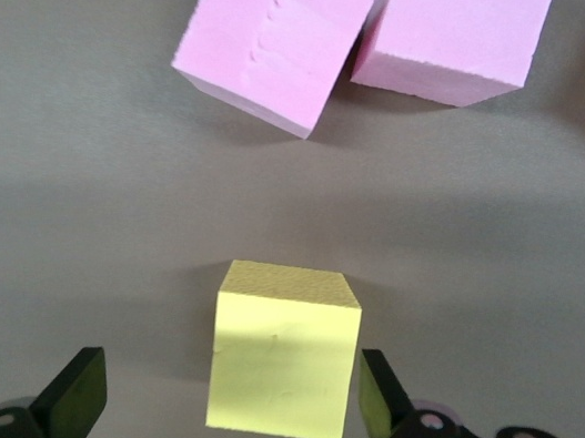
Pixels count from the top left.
**Question:** Tell me how much farther the gripper must advance to line up with the yellow block. (Unit: millimeters) Answer in a sentence.
**Answer:** For the fingertips to be even with the yellow block, the arm must advance 19 mm.

**Question:** how far left or right do the fingers have to go to be in line with the yellow block
(Unit: millimeters) Answer in a sentence.
**Answer:** The lateral shift required before the jaws line up with the yellow block is 22 mm to the right.

